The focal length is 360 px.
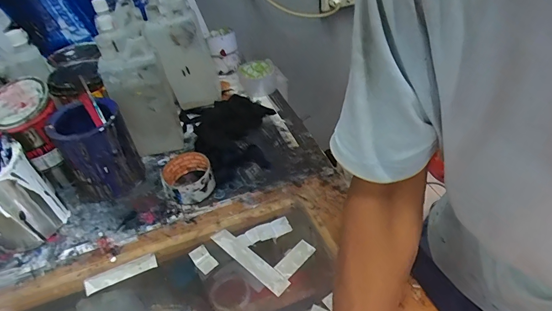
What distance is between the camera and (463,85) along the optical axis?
0.852 feet

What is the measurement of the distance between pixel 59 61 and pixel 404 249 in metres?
0.66

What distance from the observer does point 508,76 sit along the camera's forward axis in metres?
0.23

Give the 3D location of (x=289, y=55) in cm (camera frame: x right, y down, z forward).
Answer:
(4.6, -33.9, 120.5)

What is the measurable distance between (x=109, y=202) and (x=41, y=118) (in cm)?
16.8

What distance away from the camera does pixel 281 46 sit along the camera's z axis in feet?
3.86

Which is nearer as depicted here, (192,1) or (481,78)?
(481,78)

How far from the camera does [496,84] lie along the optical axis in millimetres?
238

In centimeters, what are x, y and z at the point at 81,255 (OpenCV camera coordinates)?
(-29.0, 14.9, 53.0)

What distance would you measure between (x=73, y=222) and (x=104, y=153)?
5.16 inches

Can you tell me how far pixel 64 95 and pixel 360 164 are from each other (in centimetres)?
48.9

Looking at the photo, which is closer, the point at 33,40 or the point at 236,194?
the point at 236,194

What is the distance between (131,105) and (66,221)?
213 mm

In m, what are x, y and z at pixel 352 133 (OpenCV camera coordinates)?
(0.075, -0.021, 0.350)

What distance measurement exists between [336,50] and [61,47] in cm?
90.4

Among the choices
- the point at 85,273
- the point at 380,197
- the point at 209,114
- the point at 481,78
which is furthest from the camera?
the point at 209,114

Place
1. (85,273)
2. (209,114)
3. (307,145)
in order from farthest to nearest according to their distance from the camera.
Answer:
(209,114) > (307,145) > (85,273)

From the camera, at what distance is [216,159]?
2.148ft

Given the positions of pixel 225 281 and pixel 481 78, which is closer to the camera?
pixel 481 78

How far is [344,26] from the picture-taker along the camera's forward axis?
1323 millimetres

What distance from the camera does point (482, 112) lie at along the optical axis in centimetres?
25.9

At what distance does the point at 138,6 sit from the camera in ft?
2.44

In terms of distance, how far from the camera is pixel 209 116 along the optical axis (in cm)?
74.7
